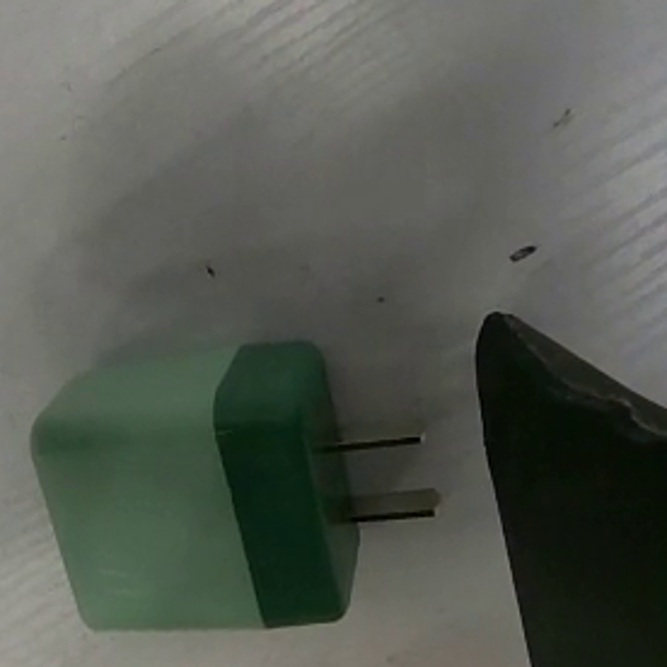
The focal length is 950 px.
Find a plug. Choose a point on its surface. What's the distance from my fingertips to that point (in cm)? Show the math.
Where the fingertips would meet: pixel (231, 337), depth ≈ 14.9 cm
Plug: pixel (204, 508), depth ≈ 14.3 cm
Forward = object depth − fingertip depth = 14.3 − 14.9 = -0.6 cm
Right of the fingertips ≈ -0.4 cm
Down from the fingertips ≈ 2.5 cm
Distance = √(forward² + right² + down²) = √((-0.6)² + (-0.4)² + 2.5²) = 2.6 cm
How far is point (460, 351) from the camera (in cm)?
15.8
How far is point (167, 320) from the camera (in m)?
0.17
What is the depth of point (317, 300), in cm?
15.9
